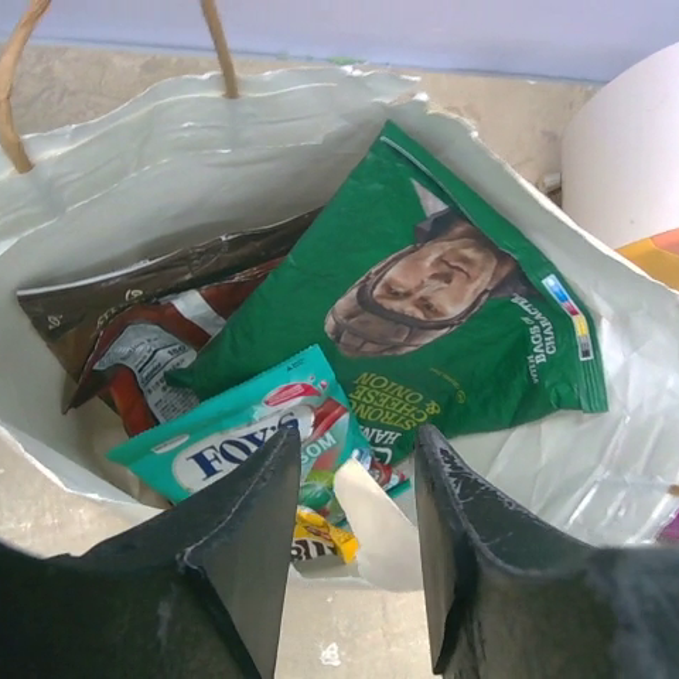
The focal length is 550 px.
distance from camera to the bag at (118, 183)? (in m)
Around 0.215 metres
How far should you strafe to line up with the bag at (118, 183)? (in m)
0.097 metres to the left
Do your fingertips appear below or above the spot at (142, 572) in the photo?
Above
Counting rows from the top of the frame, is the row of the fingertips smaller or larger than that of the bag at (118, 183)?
Larger
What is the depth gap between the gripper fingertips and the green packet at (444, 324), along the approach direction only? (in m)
Around 0.143 metres
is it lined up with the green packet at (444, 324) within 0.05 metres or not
No
